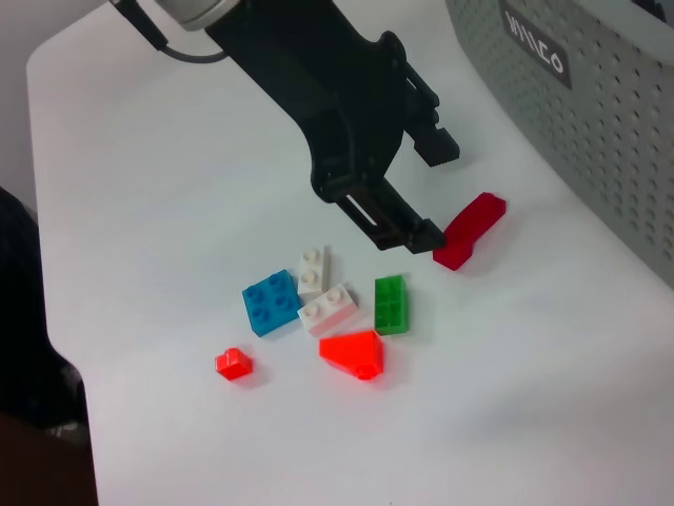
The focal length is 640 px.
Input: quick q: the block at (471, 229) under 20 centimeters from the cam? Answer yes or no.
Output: no
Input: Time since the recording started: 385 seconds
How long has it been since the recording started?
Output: 385 seconds
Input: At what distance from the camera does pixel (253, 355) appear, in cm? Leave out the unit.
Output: 37.8
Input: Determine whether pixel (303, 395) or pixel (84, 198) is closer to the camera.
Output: pixel (303, 395)
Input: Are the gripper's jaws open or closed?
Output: They are open
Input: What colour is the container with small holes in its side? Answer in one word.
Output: Grey
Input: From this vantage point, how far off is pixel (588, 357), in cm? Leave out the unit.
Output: 30.3
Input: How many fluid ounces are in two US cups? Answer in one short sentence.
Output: Two US cups hold 16 fluid ounces.
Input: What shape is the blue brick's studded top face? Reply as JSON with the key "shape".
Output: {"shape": "square"}
